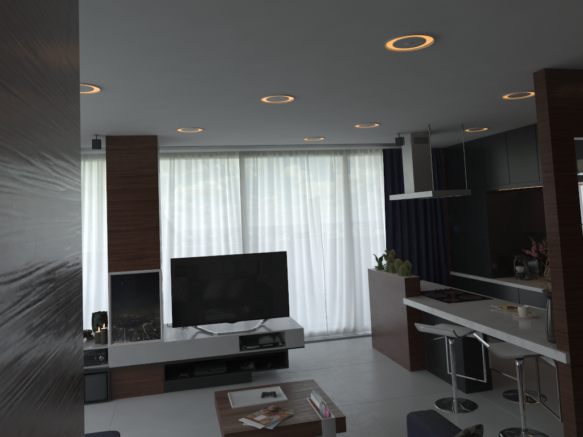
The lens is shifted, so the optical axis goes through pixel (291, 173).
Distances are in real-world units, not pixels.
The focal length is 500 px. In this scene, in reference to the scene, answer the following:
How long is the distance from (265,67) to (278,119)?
163 cm

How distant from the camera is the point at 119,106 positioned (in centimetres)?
375

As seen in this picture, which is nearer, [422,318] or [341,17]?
[341,17]

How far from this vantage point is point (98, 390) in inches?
187

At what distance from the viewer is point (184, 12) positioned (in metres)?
2.10

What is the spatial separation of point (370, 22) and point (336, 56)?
1.61 ft

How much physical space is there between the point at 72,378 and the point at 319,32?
76.5 inches

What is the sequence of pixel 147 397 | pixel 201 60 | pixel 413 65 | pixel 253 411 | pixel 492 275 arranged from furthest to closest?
pixel 492 275
pixel 147 397
pixel 253 411
pixel 413 65
pixel 201 60

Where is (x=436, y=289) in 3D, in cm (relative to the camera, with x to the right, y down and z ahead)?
(161, 130, 560)

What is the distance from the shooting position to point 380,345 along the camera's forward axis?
5963 mm

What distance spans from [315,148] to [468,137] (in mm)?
1980

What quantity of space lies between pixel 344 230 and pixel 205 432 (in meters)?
3.62

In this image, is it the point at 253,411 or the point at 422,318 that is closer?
the point at 253,411

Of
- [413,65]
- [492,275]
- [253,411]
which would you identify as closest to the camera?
[413,65]

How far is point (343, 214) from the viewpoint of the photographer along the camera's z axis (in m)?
7.09

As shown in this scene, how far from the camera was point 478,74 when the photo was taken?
3.33 metres

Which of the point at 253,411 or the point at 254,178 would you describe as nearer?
the point at 253,411

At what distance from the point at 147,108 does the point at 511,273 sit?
4972 millimetres

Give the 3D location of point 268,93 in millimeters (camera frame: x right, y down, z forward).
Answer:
(-164, -569, 3574)

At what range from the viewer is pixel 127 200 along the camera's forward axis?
4995mm

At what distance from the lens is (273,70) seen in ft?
9.85

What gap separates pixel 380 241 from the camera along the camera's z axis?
7.15 metres

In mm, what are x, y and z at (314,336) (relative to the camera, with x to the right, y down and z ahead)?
(312, 2206, 6805)
